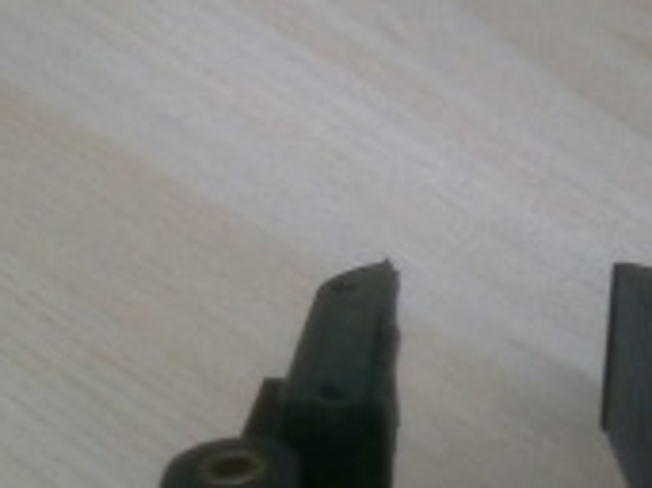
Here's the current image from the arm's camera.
Can you tell how far the surface at column 512, row 177 is from the camera in cm? Reply in plain English. -> Roughly 14.1 cm from the viewpoint.
Can you tell how far the surface at column 127, row 165 is from the camera in cm? Reply in plain English. -> Roughly 16.0 cm from the viewpoint.
Can you tell how far the surface at column 467, row 1 is from the camera in cm? Reply in plain English. -> Roughly 15.2 cm from the viewpoint.
Can you tell how far the surface at column 131, row 329 is from the camera in cm? Reply in plain English. -> Roughly 15.0 cm from the viewpoint.
Can you tell how far the surface at column 165, row 325 is from the camera in cm? Reply in plain English. -> Roughly 14.9 cm from the viewpoint.
Can you tell how far the surface at column 264, row 104 is from the camera in cm? Reply in plain English. -> Roughly 15.6 cm from the viewpoint.
Tell me the distance between the surface at column 131, row 329 and the surface at column 299, row 299. Answer in cm. Reply in plain English. -> ~3.1 cm
Find the depth of the surface at column 299, row 299. Answer in cm. Reply in plain English. -> It's roughly 14.4 cm from the lens.
